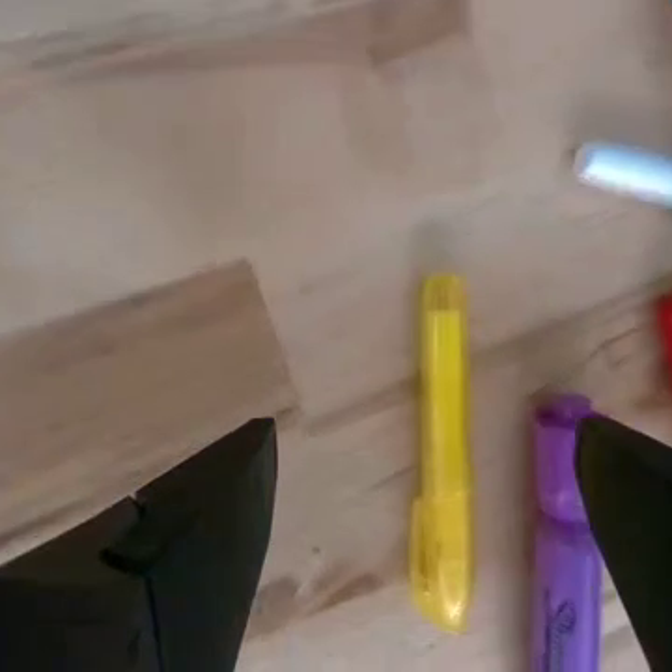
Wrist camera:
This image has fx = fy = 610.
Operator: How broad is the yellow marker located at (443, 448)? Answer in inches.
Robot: 0.5in
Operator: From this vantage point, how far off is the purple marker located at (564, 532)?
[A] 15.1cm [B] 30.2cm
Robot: A
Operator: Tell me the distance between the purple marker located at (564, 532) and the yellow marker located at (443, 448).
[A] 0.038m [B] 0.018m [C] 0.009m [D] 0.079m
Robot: A
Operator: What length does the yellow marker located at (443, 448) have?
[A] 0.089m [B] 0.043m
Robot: A
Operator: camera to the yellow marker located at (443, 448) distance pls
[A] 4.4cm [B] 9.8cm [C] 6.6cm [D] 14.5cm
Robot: D
